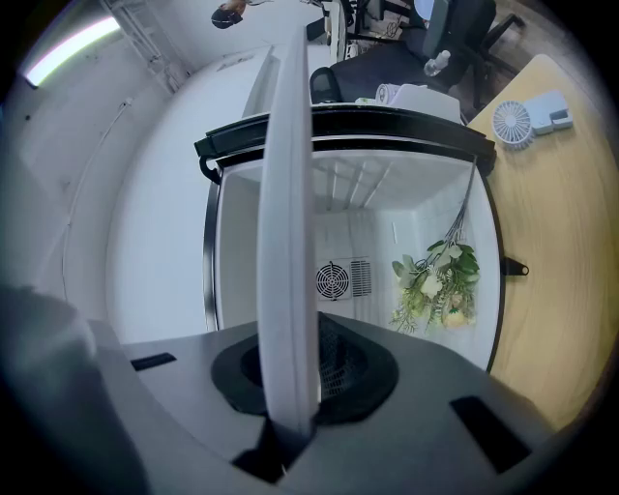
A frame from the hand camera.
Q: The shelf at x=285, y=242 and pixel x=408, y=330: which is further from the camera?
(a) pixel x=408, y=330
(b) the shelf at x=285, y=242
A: a
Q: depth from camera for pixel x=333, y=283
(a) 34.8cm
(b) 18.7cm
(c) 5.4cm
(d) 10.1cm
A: a
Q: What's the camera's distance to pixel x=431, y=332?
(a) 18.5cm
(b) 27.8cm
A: a
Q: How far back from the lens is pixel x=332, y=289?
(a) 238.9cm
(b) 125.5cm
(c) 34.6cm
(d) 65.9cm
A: c
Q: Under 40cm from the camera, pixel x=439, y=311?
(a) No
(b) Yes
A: b
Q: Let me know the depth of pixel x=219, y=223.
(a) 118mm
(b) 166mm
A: b
